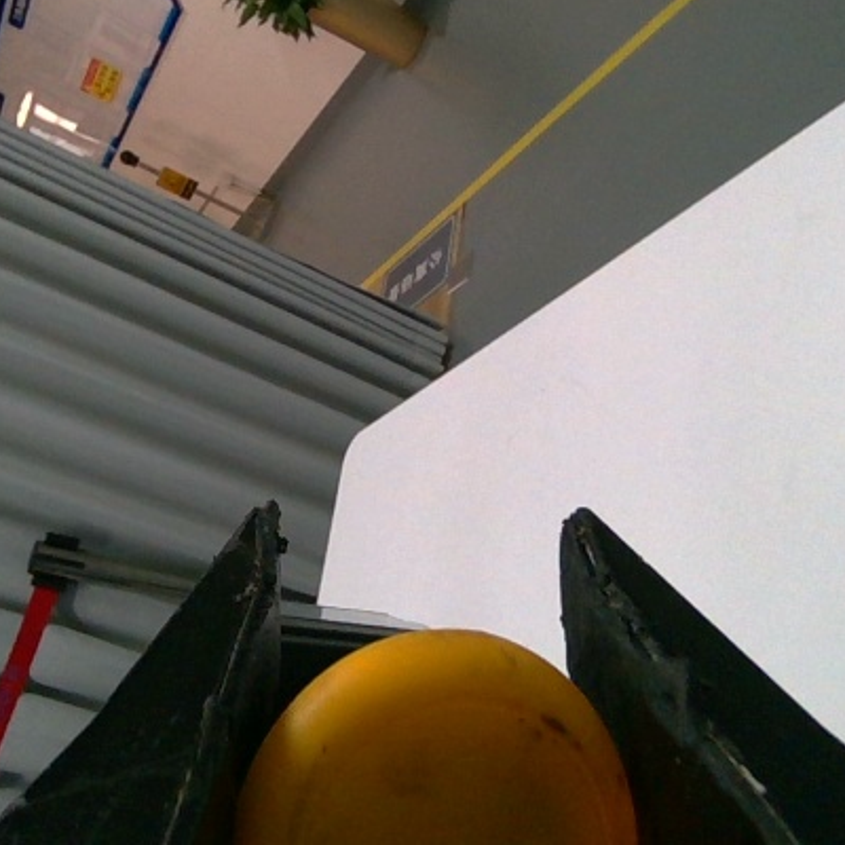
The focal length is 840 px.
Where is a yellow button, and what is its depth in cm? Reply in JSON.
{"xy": [436, 742], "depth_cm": 7.1}
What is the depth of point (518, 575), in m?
0.55
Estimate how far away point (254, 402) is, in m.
1.98
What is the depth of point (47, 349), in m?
1.80
